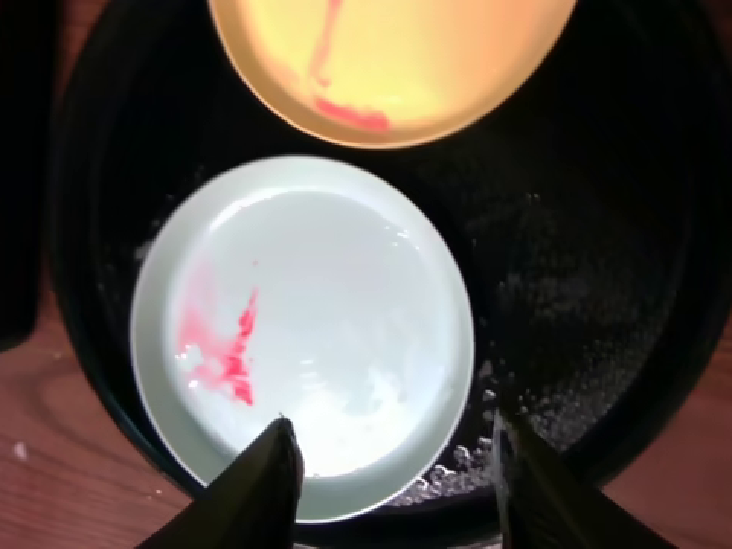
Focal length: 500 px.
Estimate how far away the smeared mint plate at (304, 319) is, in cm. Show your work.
Actual span ≈ 18.8 cm
Edge pixels: (140, 269), (465, 401)
Span in pixels = √((465 - 140)² + (401 - 269)²) = 351 px
Depth = focal length × actual span / span in pixels = 500 × 18.8 / 351 = 26.8 cm
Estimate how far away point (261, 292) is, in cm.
26.9
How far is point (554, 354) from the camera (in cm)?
23.8
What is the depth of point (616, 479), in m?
0.235
